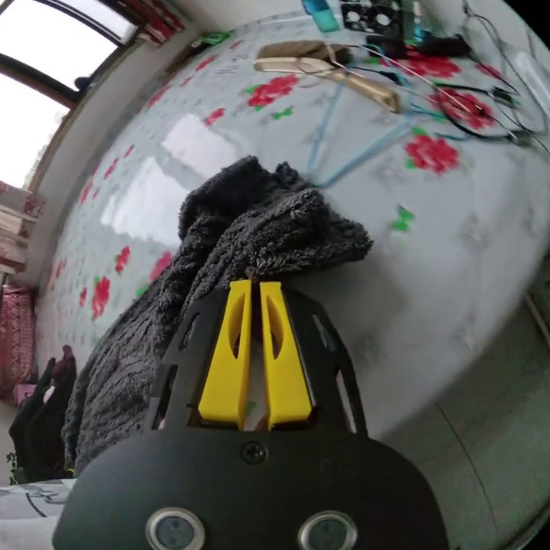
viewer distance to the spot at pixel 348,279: 0.283m.
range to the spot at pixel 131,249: 0.533m.
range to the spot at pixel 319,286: 0.297m.
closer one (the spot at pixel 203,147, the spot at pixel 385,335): The spot at pixel 385,335.
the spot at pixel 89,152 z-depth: 1.143m.
